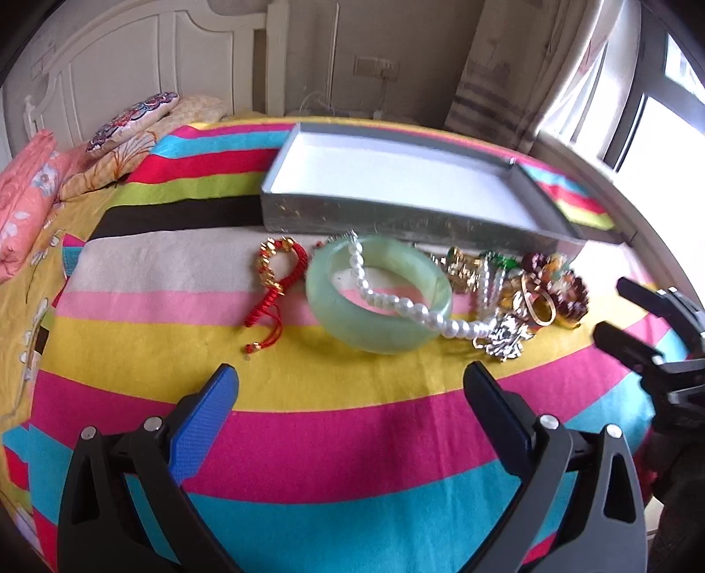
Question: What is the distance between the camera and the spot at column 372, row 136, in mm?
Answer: ~275 millimetres.

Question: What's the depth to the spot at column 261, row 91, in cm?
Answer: ~78.2 centimetres.

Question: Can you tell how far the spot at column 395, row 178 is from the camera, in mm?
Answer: ~248 millimetres.

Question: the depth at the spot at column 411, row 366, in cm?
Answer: ~13.2 centimetres.

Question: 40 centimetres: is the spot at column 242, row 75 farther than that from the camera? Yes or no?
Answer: Yes.

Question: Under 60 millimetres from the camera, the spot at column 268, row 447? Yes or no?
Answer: No.

